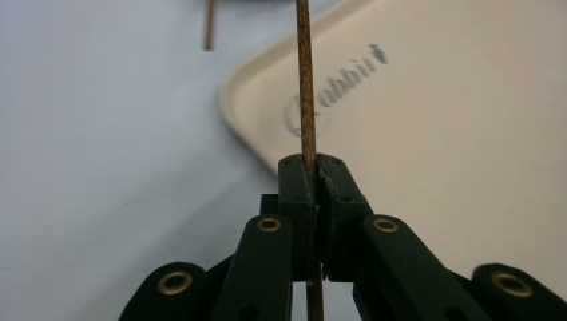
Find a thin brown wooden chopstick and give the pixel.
x=305, y=80
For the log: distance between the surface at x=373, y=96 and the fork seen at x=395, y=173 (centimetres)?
No fork visible
